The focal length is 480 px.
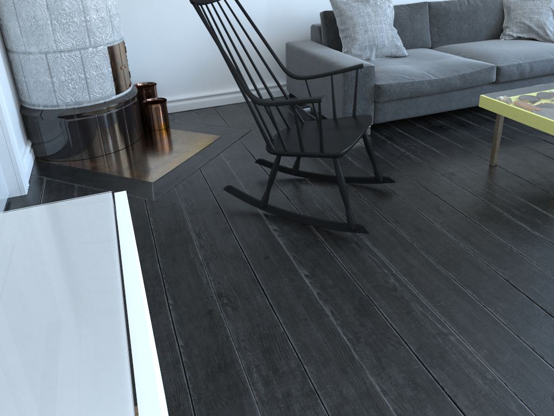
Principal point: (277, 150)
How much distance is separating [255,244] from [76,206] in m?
8.53

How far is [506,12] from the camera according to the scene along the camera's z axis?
407 centimetres

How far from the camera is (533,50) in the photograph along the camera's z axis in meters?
3.55

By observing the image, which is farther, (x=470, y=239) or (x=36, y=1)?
(x=36, y=1)

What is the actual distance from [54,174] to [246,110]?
1.52 metres

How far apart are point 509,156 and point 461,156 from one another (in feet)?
0.88

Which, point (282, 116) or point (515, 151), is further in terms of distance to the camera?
point (515, 151)

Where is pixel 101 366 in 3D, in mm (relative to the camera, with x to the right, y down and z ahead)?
(-3153, 3872, 8556)

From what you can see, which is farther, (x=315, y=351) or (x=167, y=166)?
(x=167, y=166)

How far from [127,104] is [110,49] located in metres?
0.37

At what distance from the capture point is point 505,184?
8.15ft

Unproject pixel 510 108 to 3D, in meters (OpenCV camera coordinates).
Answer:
(1.18, -0.21, 2.40)

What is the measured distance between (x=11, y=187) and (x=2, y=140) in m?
0.27

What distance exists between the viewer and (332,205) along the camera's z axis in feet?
7.76

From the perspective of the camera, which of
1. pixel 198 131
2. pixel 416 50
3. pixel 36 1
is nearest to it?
pixel 36 1

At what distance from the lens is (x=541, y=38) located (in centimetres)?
392

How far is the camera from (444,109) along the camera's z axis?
3.30 m

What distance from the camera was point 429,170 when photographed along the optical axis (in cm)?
267

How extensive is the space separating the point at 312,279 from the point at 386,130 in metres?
1.66

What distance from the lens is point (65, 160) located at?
3.01 m

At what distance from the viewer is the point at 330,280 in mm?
1840

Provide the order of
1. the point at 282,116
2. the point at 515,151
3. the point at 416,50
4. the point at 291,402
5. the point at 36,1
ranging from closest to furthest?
the point at 291,402, the point at 282,116, the point at 36,1, the point at 515,151, the point at 416,50

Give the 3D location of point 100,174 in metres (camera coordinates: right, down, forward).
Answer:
(-1.04, 0.14, 2.81)
